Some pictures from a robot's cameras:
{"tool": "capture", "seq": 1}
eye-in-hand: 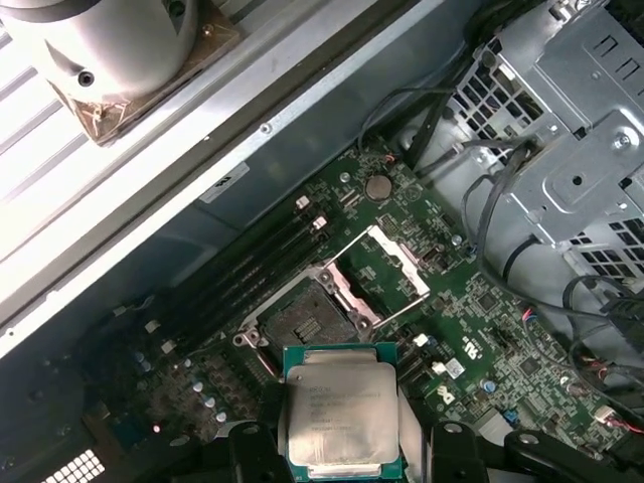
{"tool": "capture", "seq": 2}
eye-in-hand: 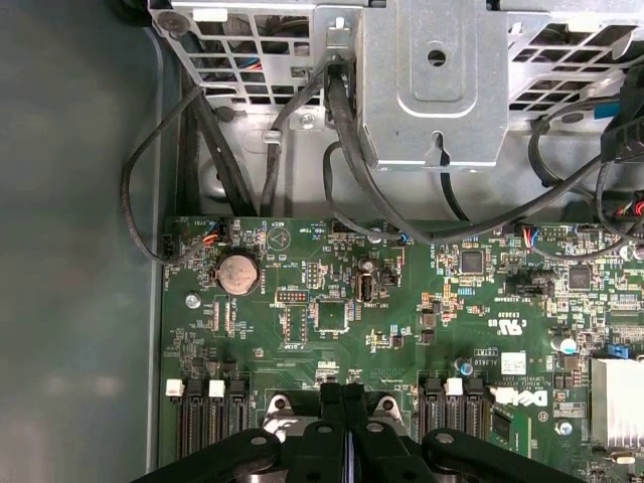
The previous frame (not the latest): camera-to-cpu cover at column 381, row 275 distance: 0.313 m
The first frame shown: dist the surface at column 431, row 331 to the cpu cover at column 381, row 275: 0.058 m
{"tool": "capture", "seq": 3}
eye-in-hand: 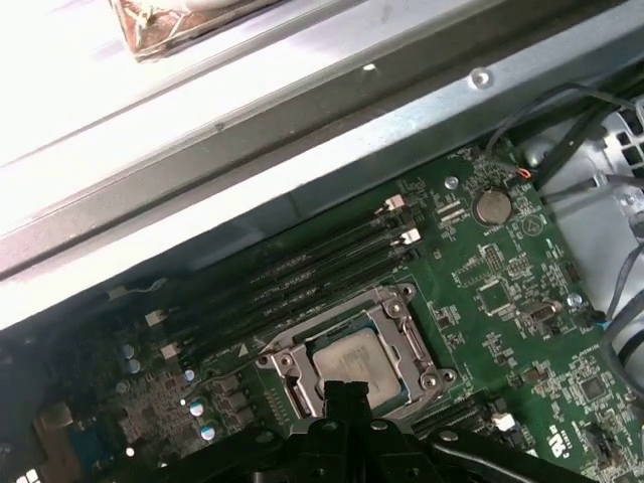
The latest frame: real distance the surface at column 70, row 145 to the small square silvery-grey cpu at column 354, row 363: 0.232 m
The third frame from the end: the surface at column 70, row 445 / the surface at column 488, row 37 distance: 0.380 m
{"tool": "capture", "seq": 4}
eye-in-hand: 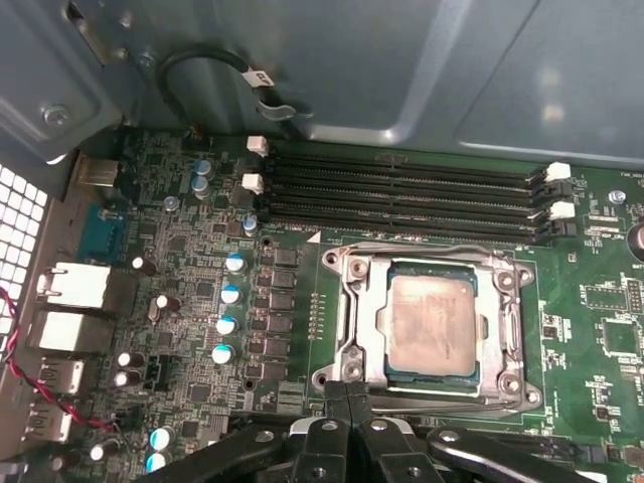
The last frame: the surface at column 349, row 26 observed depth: 0.144 m
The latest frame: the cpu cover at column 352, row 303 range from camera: 0.182 m
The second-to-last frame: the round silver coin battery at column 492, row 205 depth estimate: 0.232 m
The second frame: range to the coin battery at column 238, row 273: 0.203 m
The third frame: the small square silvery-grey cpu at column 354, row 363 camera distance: 0.226 m
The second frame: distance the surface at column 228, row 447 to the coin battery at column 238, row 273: 0.111 m
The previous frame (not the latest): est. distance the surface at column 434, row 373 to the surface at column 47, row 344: 0.204 m
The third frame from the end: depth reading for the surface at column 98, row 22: 0.149 m
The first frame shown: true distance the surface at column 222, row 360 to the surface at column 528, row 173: 0.246 m
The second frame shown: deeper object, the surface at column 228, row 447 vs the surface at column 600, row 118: the surface at column 600, row 118
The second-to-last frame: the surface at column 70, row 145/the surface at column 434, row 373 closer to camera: the surface at column 434, row 373
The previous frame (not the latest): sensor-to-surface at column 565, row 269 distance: 0.233 m
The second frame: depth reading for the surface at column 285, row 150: 0.227 m
